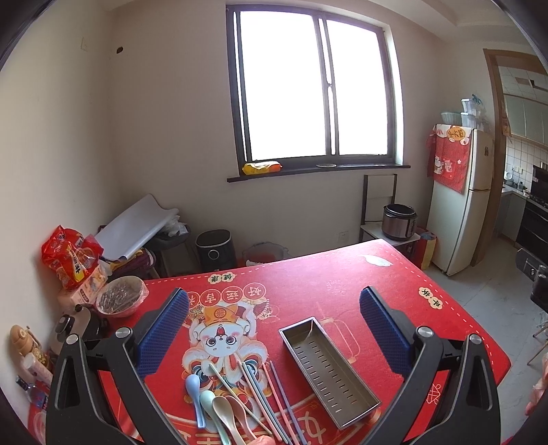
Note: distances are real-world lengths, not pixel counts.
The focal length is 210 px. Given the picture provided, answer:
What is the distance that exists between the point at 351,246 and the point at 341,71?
1402 mm

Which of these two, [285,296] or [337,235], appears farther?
[337,235]

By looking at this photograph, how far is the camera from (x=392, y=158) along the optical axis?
164.3cm

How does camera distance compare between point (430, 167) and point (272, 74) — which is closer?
point (272, 74)

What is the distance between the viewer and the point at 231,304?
1.980 ft

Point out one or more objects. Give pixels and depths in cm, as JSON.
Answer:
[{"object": "red desk", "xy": [325, 274], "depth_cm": 69.9}, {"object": "metal tray", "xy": [329, 373], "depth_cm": 37.1}]

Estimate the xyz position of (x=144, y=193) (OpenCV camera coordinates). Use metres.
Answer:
(-0.872, -0.235, 1.233)

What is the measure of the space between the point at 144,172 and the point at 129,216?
341mm

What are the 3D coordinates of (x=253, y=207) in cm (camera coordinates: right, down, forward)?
(-12.5, -13.5, 143.1)

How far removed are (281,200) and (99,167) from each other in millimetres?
1232

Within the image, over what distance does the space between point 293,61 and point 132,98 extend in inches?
45.47

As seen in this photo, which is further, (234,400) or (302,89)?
(302,89)

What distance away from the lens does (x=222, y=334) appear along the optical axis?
498 mm

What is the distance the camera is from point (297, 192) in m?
1.453

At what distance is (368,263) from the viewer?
2.376 feet

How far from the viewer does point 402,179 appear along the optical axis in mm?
1601

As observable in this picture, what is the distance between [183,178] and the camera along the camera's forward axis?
1.263 meters

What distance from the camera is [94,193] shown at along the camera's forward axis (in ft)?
2.808
